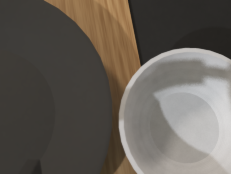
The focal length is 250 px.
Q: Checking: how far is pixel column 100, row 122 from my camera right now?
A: 168 mm
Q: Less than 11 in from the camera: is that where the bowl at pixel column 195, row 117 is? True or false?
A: True
